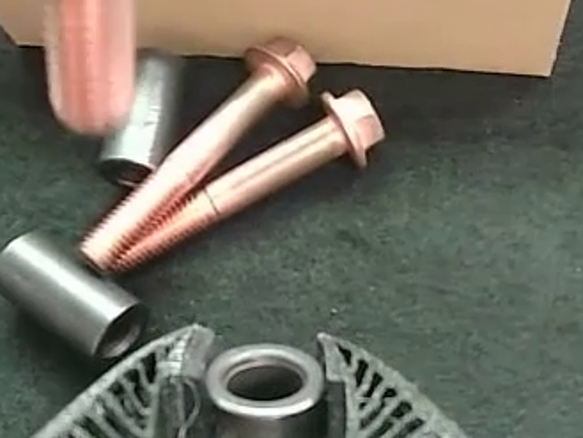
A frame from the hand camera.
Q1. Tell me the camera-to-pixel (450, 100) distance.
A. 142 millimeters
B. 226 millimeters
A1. B

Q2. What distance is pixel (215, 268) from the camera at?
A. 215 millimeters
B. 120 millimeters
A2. A

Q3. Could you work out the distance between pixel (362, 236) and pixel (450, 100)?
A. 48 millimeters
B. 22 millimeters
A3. A

